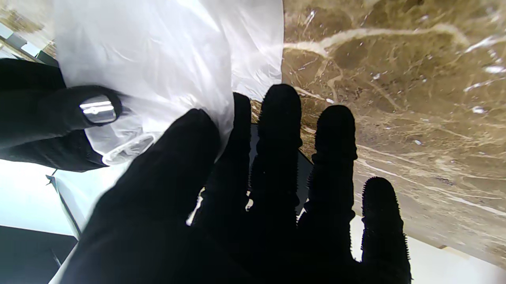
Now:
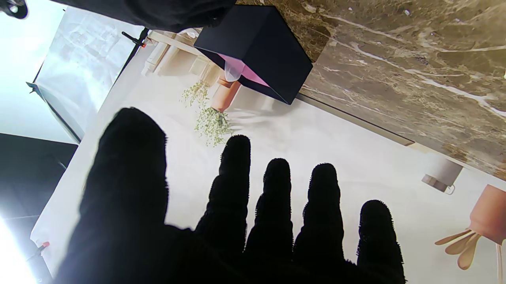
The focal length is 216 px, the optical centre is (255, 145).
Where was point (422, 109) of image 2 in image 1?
[455, 221]
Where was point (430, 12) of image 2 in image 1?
[446, 144]
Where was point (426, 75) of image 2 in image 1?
[453, 193]
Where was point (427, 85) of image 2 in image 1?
[456, 201]
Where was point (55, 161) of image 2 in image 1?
[53, 256]
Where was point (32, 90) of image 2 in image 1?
[49, 182]
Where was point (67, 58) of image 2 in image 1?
hidden
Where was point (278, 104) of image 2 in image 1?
hidden
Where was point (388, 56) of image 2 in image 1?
[402, 173]
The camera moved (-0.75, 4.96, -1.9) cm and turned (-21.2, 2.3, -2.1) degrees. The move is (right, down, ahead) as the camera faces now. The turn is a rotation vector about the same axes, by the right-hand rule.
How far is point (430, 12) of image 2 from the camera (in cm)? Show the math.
Same point in image 1: (446, 144)
Lens distortion: small
With the camera's turn undone = (446, 144) rotated by (21.2, -2.3, 2.1) degrees = (444, 69)
Parallax in y = 69 - 12 = 57 px
Pixels from centre = 69 - 145 = -76 px
Depth = (focal length * move down - pixels from centre * move ahead) / parallax = (216 * 4.96 - (-76) * (-1.9)) / 57 = (1071.36 - 144.4) / 57 = 926.96 / 57 = 16.3 cm
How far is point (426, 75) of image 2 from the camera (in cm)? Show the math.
Same point in image 1: (453, 193)
Lens distortion: small
With the camera's turn undone = (453, 193) rotated by (21.2, -2.3, 2.1) degrees = (434, 119)
Parallax in y = 119 - 75 = 44 px
Pixels from centre = 119 - 145 = -26 px
Depth = (focal length * move down - pixels from centre * move ahead) / parallax = (216 * 4.96 - (-26) * (-1.9)) / 44 = (1071.36 - 49.4) / 44 = 1021.96 / 44 = 23.2 cm
